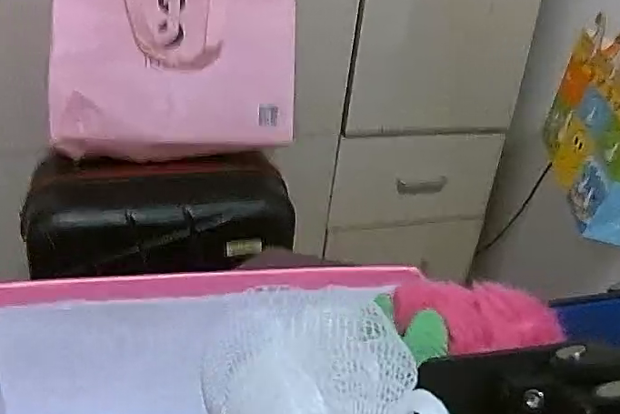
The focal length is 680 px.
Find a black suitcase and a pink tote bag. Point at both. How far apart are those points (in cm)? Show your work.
Black suitcase: pixel (97, 217), depth ≈ 78.3 cm
Pink tote bag: pixel (168, 45), depth ≈ 78.9 cm
Offset in the image plane ≈ 22.9 cm
Depth offset = 78.9 - 78.3 = 0.6 cm
Straight-line distance = √(offset in the image plane² + depth offset²) = √(22.9² + 0.6²) = 22.9 cm
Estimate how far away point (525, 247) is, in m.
1.27
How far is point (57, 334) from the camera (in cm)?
27.9
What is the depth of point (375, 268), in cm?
31.6
